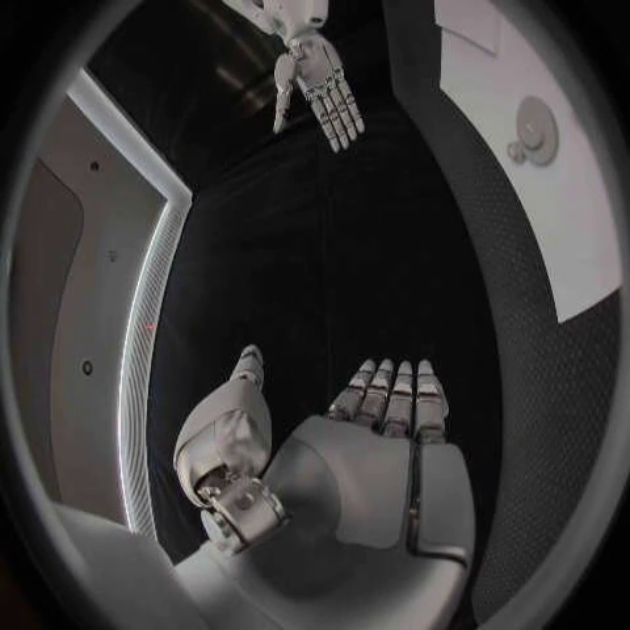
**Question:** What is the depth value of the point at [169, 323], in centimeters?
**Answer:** 102cm.

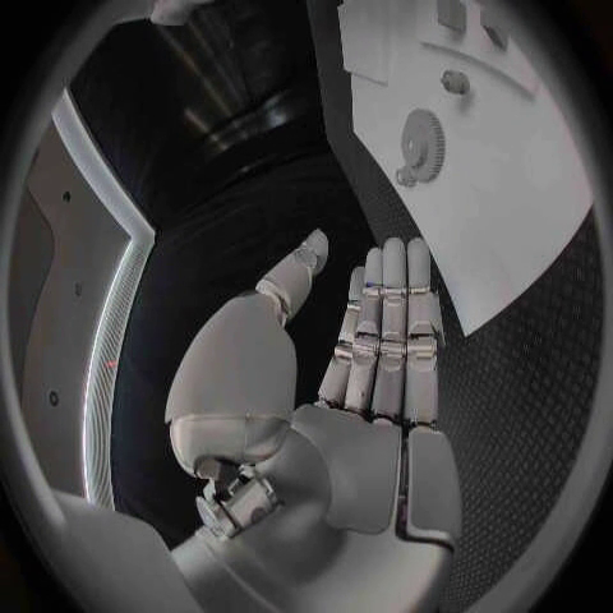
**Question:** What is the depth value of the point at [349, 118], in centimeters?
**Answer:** 29cm.

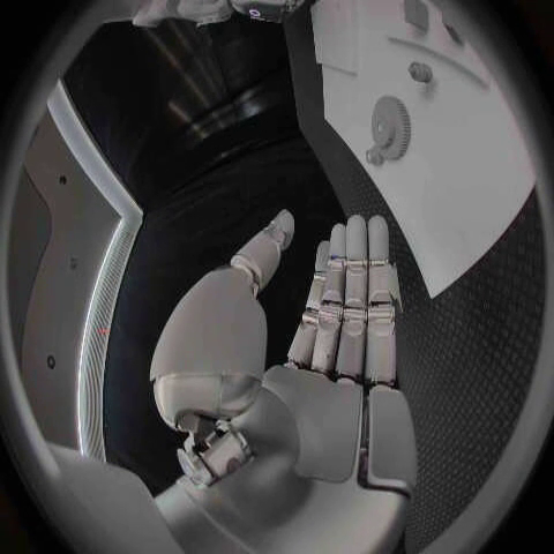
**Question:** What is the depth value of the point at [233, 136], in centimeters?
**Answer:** 106cm.

